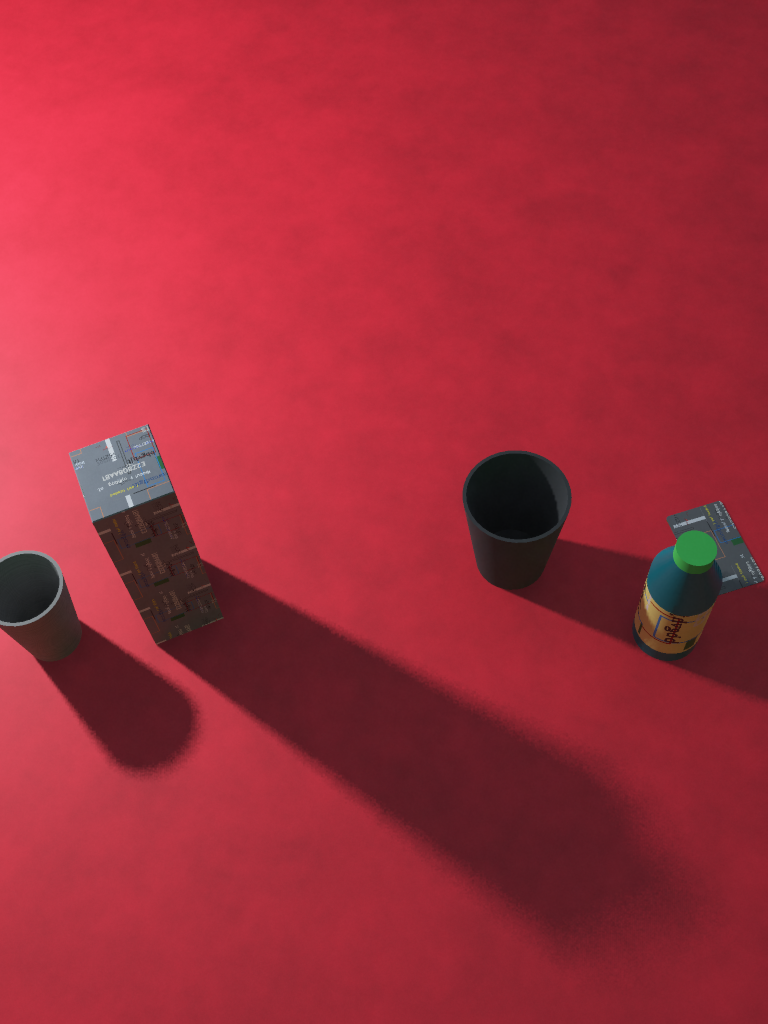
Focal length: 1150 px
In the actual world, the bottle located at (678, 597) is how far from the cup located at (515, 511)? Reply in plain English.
Around 18.4cm.
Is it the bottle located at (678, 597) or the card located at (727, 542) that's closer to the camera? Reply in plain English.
The bottle is in front.
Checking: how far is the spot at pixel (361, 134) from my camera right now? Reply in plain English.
The depth is 130.5cm.
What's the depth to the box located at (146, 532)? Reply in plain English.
About 84.7cm.
